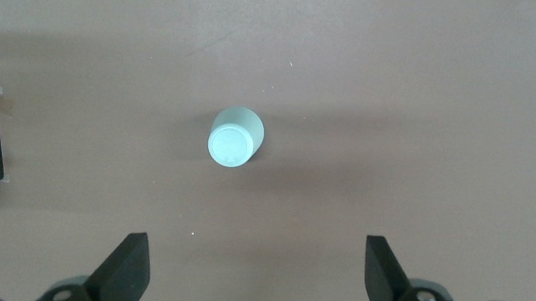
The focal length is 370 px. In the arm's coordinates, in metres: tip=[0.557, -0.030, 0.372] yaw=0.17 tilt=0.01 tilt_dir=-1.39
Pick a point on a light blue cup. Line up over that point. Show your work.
Light blue cup: pixel (238, 128)
Going straight down, the gripper lands at: (275, 118)
Offset right in the image ≈ -0.044 m
Offset up in the image ≈ 0.002 m
Image right, in the arm's axes = (cos(yaw), sin(yaw)) = (cos(0.17), sin(0.17)) = (0.986, 0.169)
Image up, in the arm's axes = (-sin(yaw), cos(yaw)) = (-0.169, 0.986)
Move = offset right × image right + offset up × image up = -0.044 × (0.986, 0.169) + 0.002 × (-0.169, 0.986) = (-0.044, -0.005) m
Goal = tip + move = (0.557, -0.030) + (-0.044, -0.005) = (0.513, -0.035) m
Length of the move = √((-0.044)² + (-0.005)²) = 0.044 m
Lined up to begin with (within 0.02 m)? 0.044 ≥ 0.02, so no
